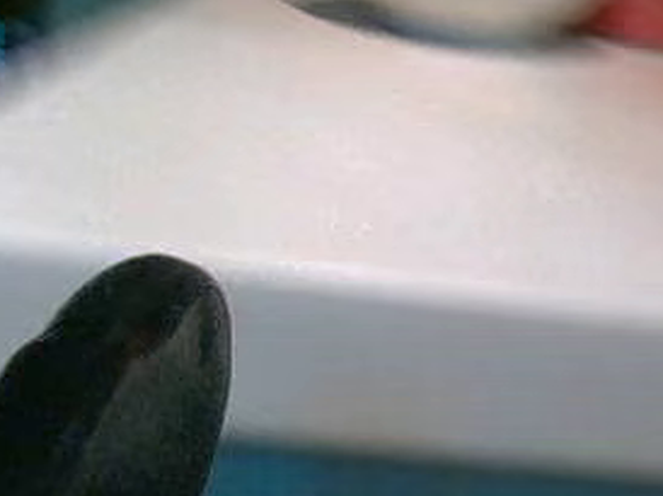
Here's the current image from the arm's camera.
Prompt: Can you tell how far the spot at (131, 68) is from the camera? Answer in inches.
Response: 12.1in.

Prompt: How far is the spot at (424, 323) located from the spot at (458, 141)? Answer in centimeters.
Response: 10.7cm.

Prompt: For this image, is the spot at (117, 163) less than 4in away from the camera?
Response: No.

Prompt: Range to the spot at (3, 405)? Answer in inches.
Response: 2.9in.

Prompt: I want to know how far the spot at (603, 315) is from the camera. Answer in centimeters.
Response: 17.4cm.

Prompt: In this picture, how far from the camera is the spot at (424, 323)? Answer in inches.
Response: 7.0in.

